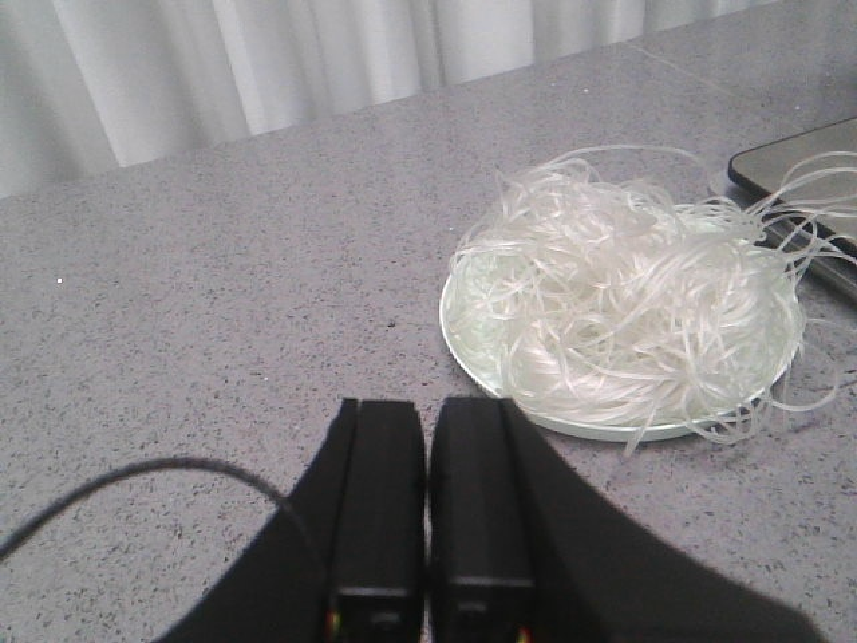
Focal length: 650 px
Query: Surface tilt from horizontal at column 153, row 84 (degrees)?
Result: 88
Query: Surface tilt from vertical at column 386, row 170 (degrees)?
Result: 90
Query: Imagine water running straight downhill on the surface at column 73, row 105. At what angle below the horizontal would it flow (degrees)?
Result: 89
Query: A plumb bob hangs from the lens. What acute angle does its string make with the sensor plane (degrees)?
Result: 40
